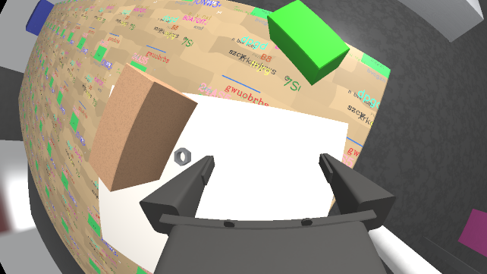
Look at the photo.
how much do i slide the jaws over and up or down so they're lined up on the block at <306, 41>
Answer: right: 3.9 cm, up: 9.4 cm
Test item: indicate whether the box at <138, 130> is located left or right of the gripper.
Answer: left
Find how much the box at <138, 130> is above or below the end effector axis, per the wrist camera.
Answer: up: 2.5 cm
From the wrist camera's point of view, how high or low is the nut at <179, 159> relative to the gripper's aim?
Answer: down: 3.5 cm
